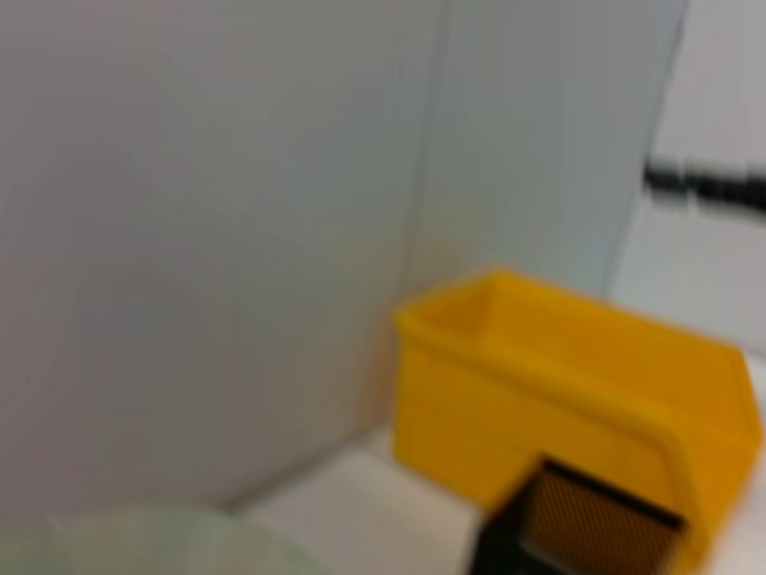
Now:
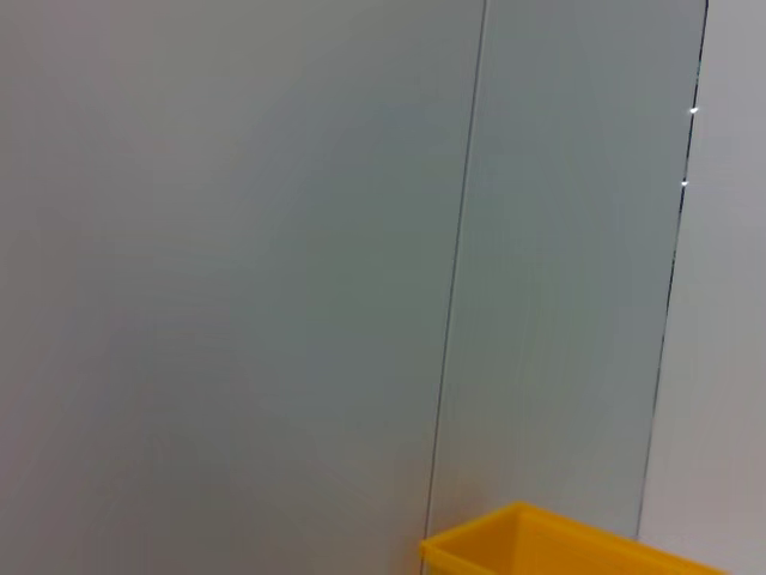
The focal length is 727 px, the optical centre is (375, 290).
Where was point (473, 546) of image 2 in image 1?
[447, 314]
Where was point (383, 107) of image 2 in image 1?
out of view
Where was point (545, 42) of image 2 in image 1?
out of view
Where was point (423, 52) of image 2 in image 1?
out of view
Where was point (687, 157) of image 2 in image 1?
out of view
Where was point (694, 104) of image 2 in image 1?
out of view
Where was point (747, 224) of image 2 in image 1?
out of view
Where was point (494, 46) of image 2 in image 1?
out of view
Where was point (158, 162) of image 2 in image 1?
out of view
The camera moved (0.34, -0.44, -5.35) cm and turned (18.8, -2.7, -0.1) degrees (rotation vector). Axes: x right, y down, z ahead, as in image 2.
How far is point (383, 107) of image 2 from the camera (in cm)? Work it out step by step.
Match in image 1: out of view, so can't triangulate
Estimated depth: about 45.3 cm
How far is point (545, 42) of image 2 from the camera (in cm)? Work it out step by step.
Match in image 1: out of view, so can't triangulate
Estimated depth: about 56.9 cm
